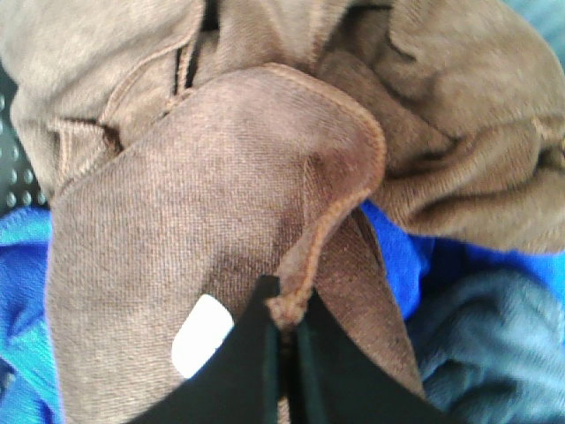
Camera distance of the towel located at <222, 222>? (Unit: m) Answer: 0.151 meters from the camera.
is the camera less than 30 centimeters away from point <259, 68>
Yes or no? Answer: yes
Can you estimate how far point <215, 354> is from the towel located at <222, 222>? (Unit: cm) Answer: Roughly 7.5 centimeters in a straight line.
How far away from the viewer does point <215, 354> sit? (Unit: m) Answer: Roughly 0.079 meters from the viewpoint.
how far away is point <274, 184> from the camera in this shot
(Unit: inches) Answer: Roughly 6.1 inches.
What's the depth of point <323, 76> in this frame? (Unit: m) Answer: That's 0.160 meters.
